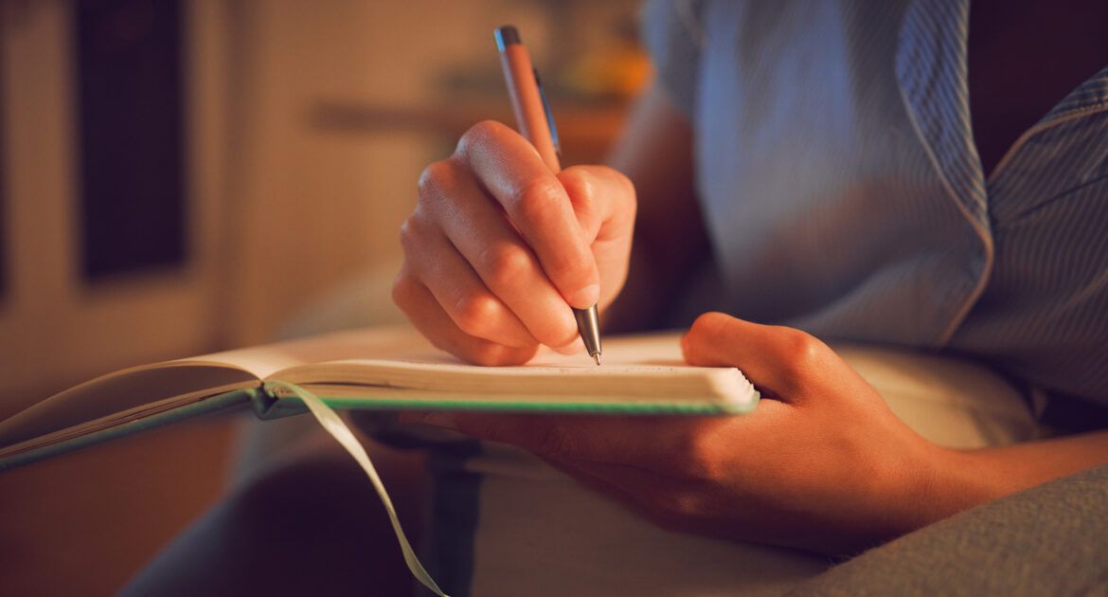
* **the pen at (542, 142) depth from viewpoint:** 39.6 cm
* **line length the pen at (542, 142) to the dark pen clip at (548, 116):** 1.6 cm
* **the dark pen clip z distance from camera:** 40.7 cm
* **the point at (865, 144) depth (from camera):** 43.5 cm
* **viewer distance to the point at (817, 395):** 32.2 cm
